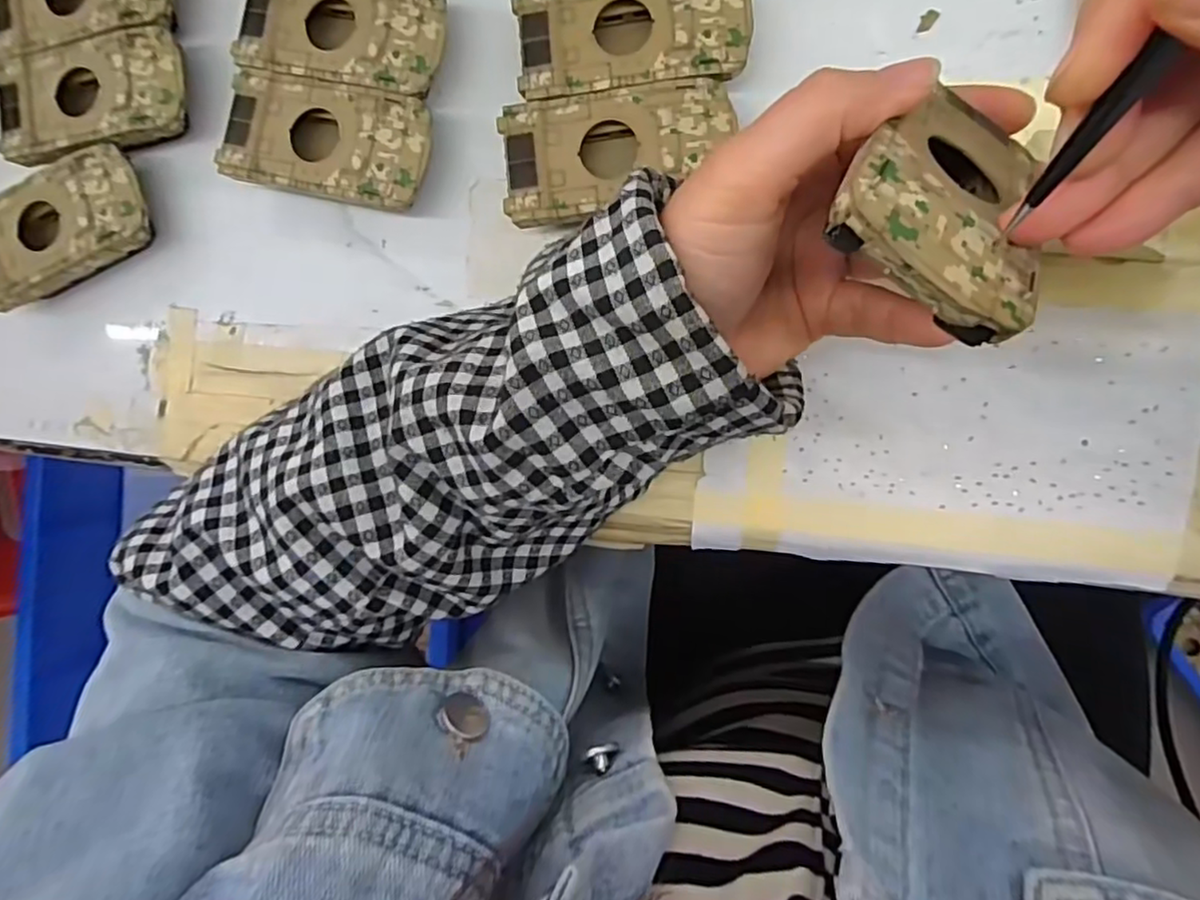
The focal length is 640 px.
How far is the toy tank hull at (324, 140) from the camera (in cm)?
29.7
